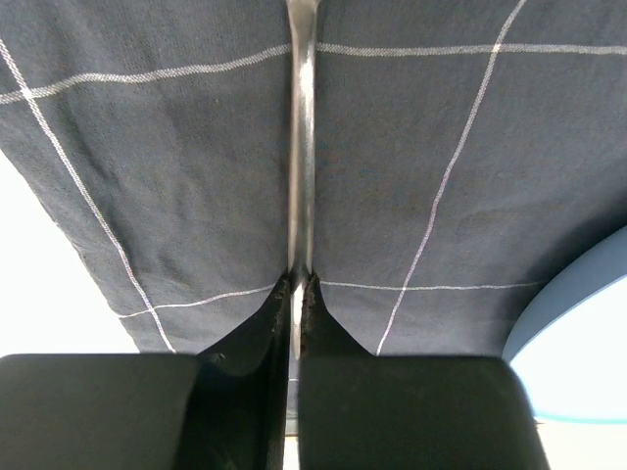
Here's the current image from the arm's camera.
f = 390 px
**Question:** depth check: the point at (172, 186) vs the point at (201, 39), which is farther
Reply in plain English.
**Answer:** The point at (172, 186) is farther.

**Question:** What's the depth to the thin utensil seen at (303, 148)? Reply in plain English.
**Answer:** That's 9.7 cm.

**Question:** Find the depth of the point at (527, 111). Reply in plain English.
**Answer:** 9.2 cm, roughly.

